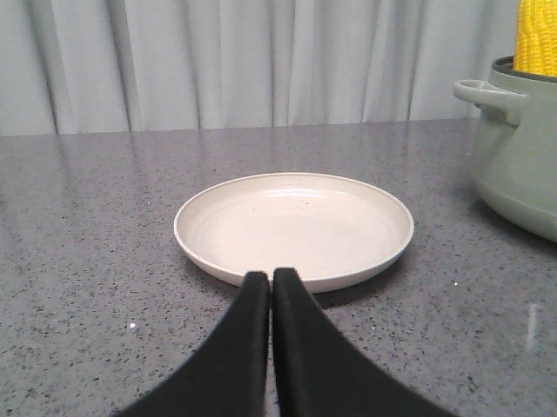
Prompt: How far ahead of your fingertips is the grey-green round pot seen at (515,142), counting only the way the gripper faces (centimetres)? Just the number.
Response: 22.8

Prompt: What lateral correction lines the TCP up with the cream round plate seen at (339,229) (centimetres)? Just the number. Use signs: + is right.
Response: 6.7

Prompt: is the gripper right of the grey-green round pot seen at (515,142)
True or false?
Response: false

Prompt: how far ahead along the gripper direction is the cream round plate seen at (339,229)
Report lengths in centimetres. Just the number.
Response: 23.9

